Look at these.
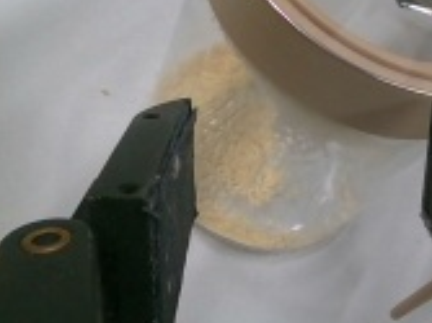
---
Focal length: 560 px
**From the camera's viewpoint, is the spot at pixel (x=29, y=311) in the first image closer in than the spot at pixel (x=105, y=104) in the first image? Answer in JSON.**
{"value": true}

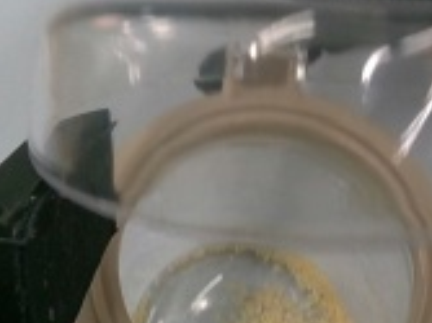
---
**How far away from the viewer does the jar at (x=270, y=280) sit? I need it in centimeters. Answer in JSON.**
{"value_cm": 20.6}

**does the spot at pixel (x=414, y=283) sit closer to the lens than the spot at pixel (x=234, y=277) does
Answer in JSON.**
{"value": true}

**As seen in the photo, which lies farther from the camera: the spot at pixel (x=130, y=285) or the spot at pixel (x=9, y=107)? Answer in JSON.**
{"value": "spot at pixel (x=9, y=107)"}

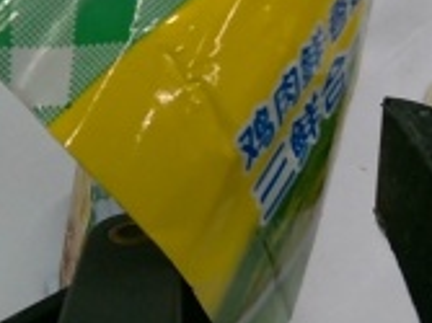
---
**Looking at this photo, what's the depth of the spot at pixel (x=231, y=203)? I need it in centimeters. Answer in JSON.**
{"value_cm": 6.9}

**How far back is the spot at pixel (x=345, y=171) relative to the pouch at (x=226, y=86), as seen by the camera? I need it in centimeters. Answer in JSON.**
{"value_cm": 19.7}

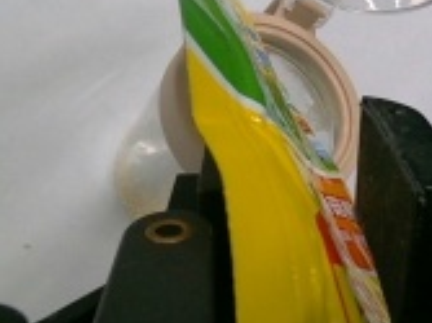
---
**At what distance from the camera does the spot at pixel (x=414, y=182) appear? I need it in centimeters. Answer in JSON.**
{"value_cm": 8.0}

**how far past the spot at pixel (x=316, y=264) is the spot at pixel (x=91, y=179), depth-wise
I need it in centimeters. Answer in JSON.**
{"value_cm": 19.1}

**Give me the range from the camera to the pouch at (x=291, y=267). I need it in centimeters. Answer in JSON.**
{"value_cm": 7.8}

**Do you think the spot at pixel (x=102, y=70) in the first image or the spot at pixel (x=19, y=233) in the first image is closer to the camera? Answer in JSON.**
{"value": "spot at pixel (x=19, y=233) in the first image"}

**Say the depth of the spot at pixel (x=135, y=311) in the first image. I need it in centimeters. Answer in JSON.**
{"value_cm": 8.0}

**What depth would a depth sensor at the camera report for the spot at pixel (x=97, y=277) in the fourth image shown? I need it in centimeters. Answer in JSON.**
{"value_cm": 25.7}

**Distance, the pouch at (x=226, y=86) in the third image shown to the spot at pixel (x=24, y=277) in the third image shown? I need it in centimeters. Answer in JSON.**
{"value_cm": 16.3}

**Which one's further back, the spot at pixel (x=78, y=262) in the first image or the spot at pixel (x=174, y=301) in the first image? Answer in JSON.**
{"value": "spot at pixel (x=174, y=301) in the first image"}

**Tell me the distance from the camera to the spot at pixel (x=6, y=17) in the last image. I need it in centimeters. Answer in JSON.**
{"value_cm": 28.2}

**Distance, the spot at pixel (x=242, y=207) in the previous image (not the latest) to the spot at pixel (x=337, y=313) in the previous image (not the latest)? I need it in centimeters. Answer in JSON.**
{"value_cm": 16.8}

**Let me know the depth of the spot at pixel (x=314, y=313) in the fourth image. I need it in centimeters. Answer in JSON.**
{"value_cm": 7.4}

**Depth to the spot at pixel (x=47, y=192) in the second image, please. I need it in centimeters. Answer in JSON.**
{"value_cm": 7.9}

